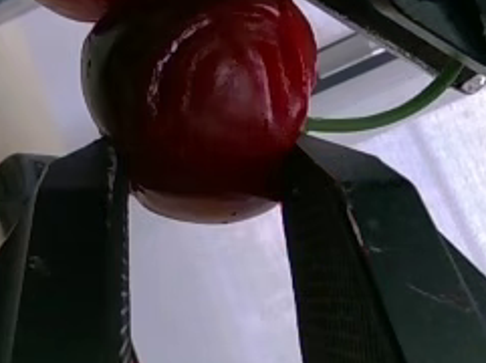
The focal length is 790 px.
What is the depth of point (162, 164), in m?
0.088
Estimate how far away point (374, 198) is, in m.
0.074
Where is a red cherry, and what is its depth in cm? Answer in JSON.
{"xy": [200, 63], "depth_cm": 8.5}
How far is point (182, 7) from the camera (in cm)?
8.8
